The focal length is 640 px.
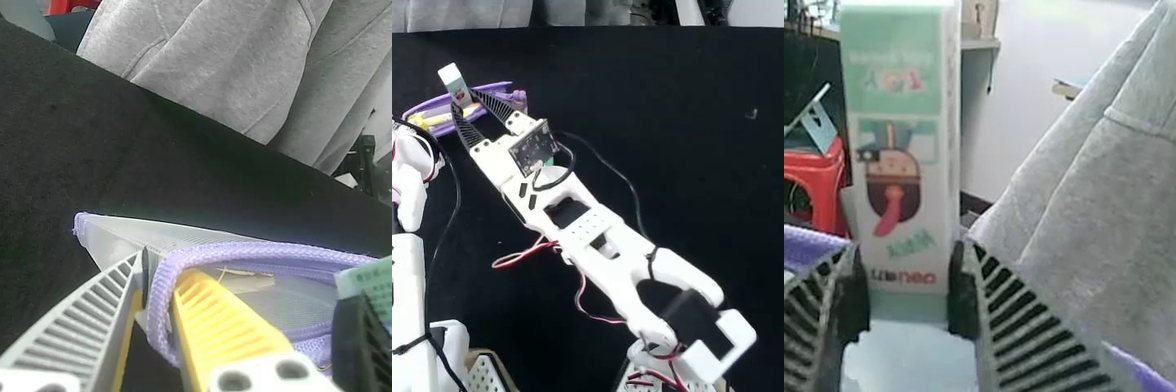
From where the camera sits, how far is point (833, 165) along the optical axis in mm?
1983

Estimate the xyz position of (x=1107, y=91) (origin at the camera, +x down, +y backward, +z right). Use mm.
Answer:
(-68, -415, 82)

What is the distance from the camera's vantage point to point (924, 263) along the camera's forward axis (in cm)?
12.6

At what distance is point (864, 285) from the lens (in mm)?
125

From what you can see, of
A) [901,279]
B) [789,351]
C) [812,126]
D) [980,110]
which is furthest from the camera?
[980,110]

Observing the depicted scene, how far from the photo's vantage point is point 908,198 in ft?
0.388

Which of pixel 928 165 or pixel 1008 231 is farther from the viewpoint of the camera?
pixel 1008 231

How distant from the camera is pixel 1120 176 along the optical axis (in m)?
0.418

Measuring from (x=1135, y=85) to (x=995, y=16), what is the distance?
2.333m

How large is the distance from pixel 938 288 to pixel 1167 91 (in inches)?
11.85

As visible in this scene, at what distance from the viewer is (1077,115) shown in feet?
1.422

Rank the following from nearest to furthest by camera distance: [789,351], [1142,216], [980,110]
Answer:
[789,351] < [1142,216] < [980,110]

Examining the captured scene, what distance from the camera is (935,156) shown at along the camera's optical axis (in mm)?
114

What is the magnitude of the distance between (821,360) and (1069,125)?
0.359 metres

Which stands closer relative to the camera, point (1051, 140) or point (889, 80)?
point (889, 80)

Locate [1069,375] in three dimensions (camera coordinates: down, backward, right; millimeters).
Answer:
(26, -95, 13)

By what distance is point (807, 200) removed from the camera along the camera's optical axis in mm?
2028

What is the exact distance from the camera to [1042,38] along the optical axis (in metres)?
2.519

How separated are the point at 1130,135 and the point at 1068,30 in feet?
7.017

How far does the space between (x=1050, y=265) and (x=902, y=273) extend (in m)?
0.338

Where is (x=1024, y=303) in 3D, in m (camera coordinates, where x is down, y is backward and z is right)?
(0.018, -0.112, 0.007)

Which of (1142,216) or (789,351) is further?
(1142,216)
